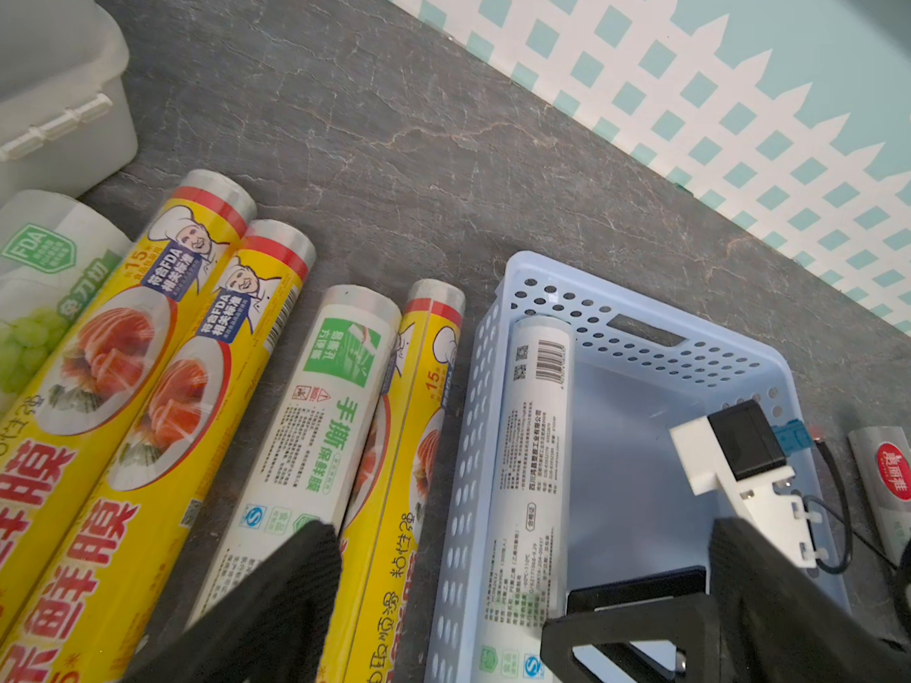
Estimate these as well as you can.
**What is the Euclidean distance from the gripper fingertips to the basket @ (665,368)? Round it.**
about 11 inches

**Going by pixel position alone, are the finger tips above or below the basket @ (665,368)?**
below

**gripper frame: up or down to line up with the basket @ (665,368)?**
down

